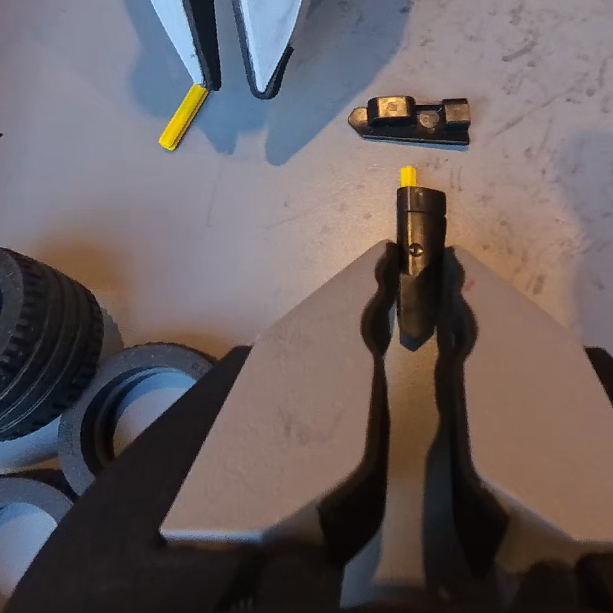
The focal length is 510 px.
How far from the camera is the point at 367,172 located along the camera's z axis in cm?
15.9

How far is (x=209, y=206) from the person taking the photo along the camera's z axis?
164 millimetres

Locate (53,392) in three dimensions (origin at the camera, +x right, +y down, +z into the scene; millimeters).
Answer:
(-55, 20, 135)

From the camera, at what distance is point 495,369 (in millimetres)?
85

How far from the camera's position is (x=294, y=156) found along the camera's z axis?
164 millimetres

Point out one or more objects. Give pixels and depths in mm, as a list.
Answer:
- loose yellow axle (182, 118): 167 mm
- grey table (603, 21): 159 mm

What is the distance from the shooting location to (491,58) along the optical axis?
0.532 ft

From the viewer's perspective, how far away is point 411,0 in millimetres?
171

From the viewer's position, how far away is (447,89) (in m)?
0.162

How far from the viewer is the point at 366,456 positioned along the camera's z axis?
0.244 ft
